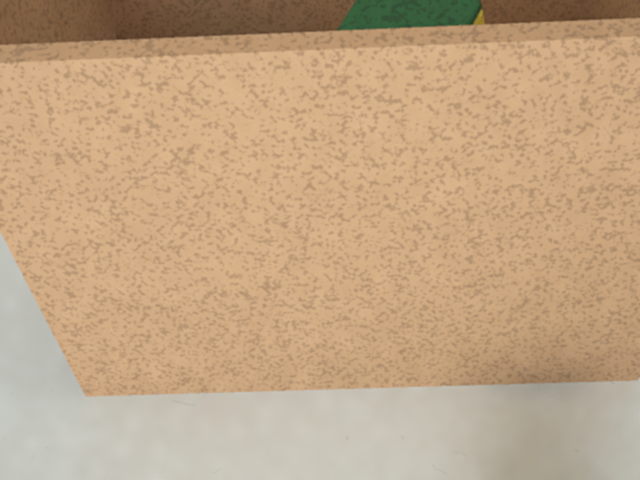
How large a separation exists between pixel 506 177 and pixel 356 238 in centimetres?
6.8

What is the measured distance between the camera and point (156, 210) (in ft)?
1.072

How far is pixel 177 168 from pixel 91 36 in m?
0.167

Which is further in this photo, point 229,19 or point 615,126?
point 229,19

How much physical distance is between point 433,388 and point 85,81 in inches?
9.83

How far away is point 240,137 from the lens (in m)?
0.297

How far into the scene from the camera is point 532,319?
1.266 feet

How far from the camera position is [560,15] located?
47.7 centimetres

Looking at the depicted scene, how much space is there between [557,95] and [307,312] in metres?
0.158

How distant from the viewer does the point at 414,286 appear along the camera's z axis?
0.366 meters

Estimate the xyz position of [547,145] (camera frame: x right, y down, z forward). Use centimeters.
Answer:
(8.6, -3.6, 30.1)

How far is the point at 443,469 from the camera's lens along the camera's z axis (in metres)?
0.400

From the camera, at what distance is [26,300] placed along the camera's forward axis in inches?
19.04

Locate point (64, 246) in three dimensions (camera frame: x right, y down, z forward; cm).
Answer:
(-11.0, 0.3, 34.3)

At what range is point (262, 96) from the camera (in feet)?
0.929

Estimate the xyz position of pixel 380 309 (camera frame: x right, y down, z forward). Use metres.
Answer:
(0.029, 0.033, 0.379)

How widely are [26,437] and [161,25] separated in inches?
9.78

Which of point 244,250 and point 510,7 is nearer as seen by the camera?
point 244,250

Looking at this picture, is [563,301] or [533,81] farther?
[563,301]

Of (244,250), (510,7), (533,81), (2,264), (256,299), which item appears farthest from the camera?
(2,264)

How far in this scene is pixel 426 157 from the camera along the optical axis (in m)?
0.306

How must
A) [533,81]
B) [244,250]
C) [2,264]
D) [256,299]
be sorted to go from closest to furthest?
[533,81] → [244,250] → [256,299] → [2,264]

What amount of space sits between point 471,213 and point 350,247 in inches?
2.12
